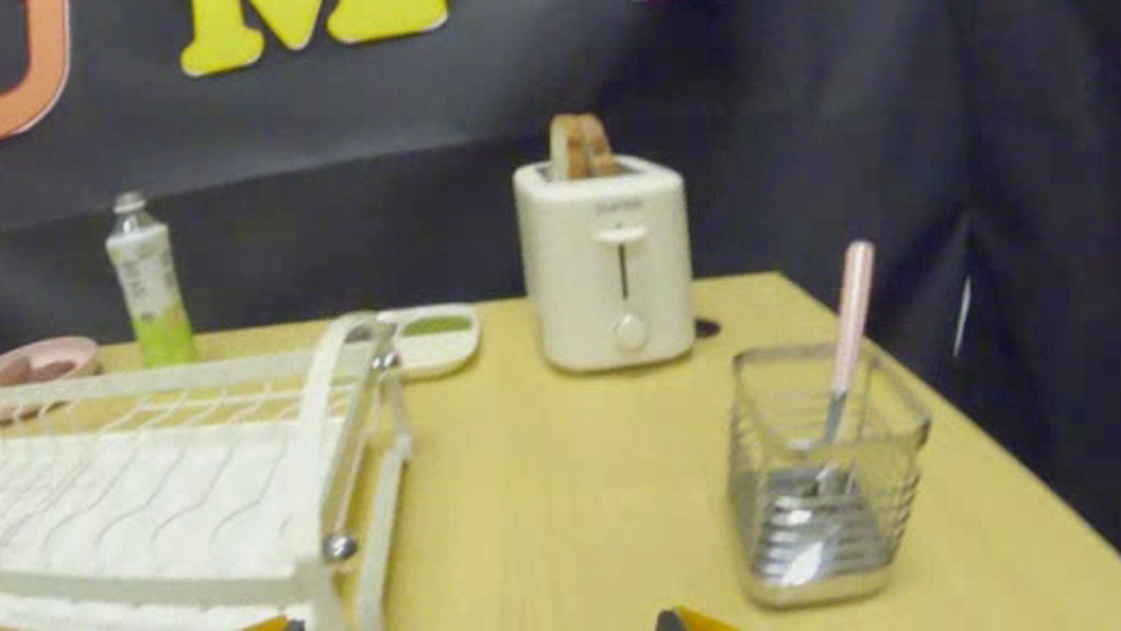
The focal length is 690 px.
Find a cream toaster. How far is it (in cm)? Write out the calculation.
Position in the image: (606, 258)
Edges: (525, 270), (688, 256)
Size in pixels = √((688 - 525)² + (270 - 256)²) = 164 px
Physical size ≈ 12.9 cm
Depth = focal length · physical size / size in pixels = 690 · 12.9 / 164 = 54.3 cm
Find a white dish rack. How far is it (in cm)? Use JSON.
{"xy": [123, 501], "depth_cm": 42.8}
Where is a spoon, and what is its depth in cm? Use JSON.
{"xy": [842, 372], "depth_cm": 28.6}
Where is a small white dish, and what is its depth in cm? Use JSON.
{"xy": [434, 335], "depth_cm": 67.2}
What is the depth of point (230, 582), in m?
0.226
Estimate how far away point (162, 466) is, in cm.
47.5
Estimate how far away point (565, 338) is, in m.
0.552
